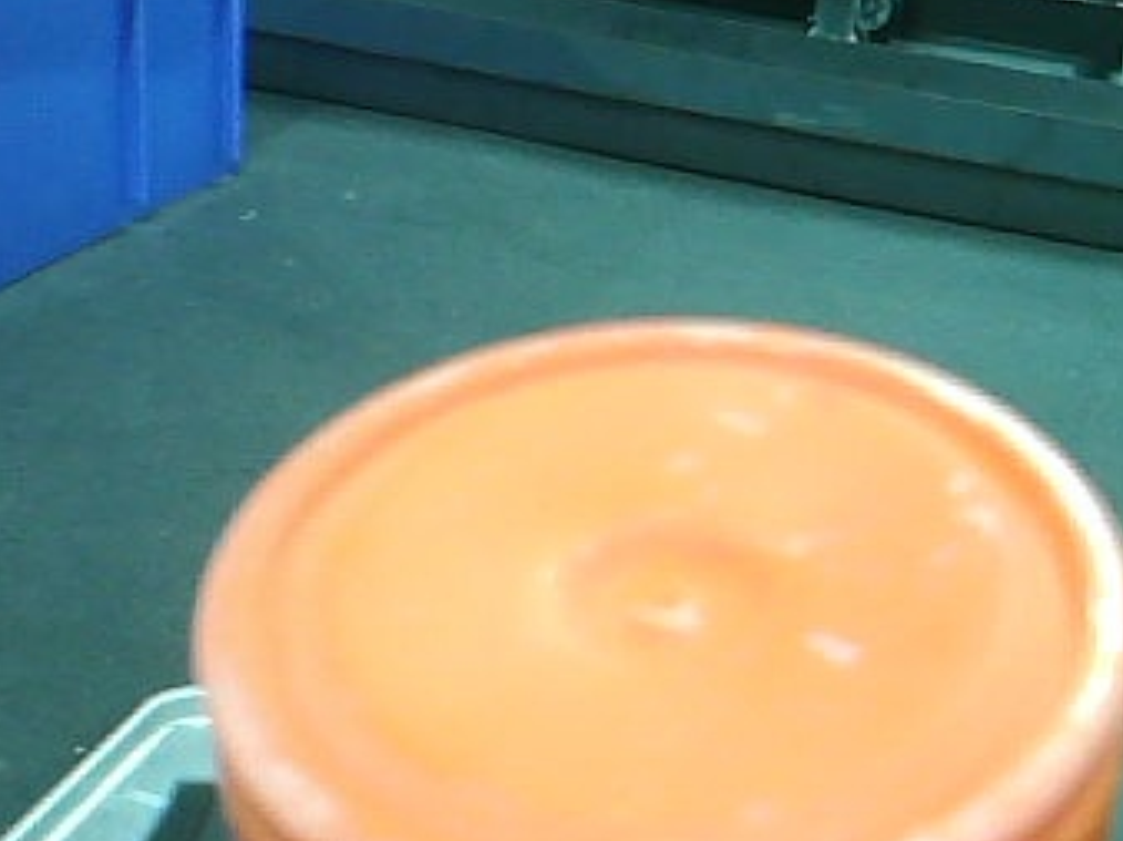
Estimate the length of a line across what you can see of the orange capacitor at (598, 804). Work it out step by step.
Actual size ≈ 4.0 cm
Opposite edges: (227, 804), (1111, 804)
Apparent size = 1111 - 227 = 884 px
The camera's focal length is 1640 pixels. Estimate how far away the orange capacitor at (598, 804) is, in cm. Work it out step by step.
Depth = focal length * actual size / apparent size = 1640 * 4.0 / 884 = 7.4 cm
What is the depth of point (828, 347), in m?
0.093
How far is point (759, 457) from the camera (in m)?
0.085
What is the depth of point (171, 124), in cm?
92.8
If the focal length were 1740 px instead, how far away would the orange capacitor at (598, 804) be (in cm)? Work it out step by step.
Depth = focal length * actual size / apparent size = 1740 * 4.0 / 884 = 7.9 cm
